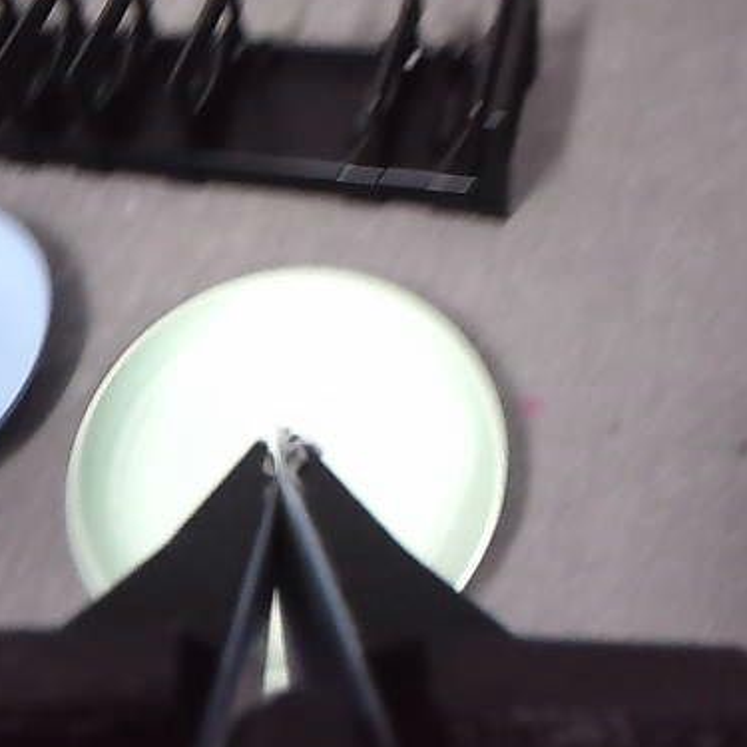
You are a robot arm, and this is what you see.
For the fingers to line up with the rack seen at x=202, y=80, the hand should shift 5.2 cm to the left.
In the left-right direction, the green plate seen at x=293, y=401 is displaced from the claw by 0.3 cm to the right.
